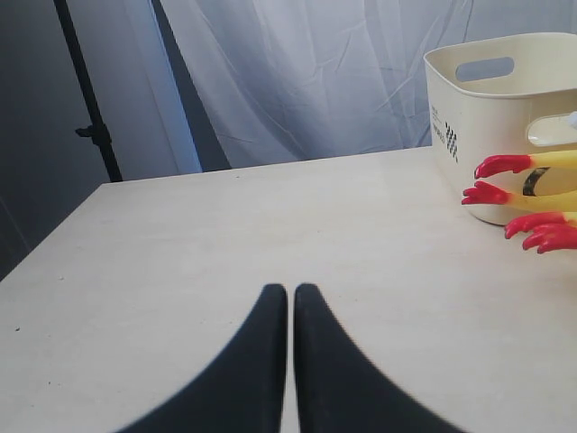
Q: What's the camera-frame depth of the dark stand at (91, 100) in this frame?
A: Its depth is about 78.1 centimetres.
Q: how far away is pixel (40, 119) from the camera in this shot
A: That's 102.4 centimetres.
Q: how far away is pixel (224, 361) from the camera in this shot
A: The depth is 7.9 centimetres.
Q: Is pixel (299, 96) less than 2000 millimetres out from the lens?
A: Yes
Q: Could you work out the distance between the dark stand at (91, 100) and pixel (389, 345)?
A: roughly 66.7 centimetres
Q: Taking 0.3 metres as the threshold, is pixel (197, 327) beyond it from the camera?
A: Yes
